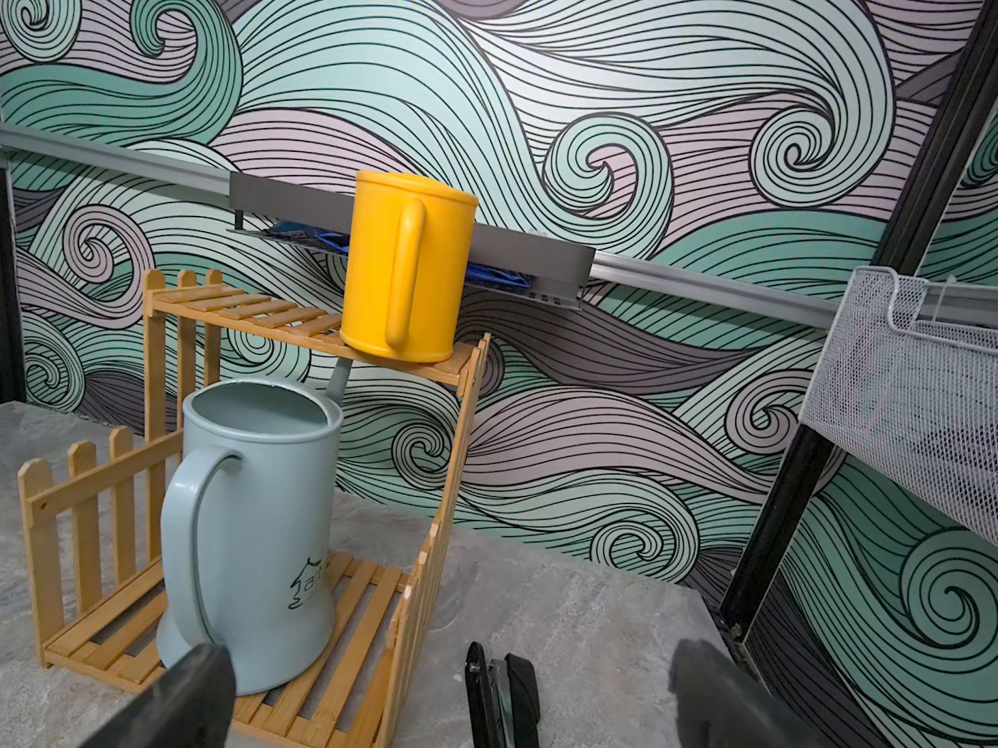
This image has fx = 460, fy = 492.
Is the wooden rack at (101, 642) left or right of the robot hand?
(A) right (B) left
(B) left
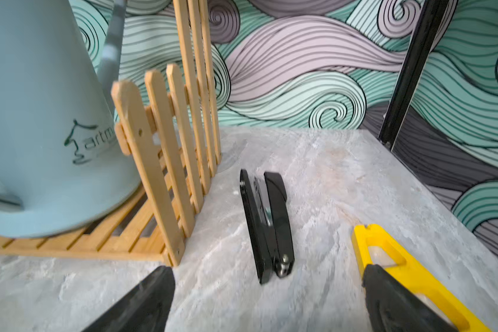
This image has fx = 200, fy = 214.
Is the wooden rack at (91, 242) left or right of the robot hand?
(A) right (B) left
(B) left
